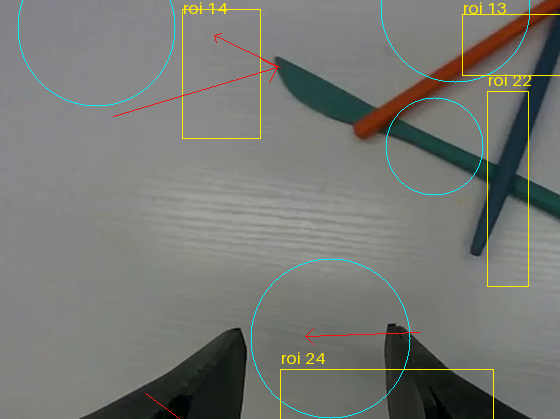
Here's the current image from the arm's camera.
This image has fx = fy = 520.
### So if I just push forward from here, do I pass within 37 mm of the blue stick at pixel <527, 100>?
no

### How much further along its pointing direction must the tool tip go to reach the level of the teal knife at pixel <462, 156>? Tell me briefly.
Approximately 102 mm.

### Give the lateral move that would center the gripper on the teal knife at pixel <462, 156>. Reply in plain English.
Roughly 62 mm to the right for the teal knife at pixel <462, 156>.

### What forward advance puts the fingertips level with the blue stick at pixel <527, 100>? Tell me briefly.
Estimated 115 mm.

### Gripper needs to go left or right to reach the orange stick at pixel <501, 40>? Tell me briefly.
My answer: right.

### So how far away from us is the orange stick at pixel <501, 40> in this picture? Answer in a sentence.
The depth is 221 mm.

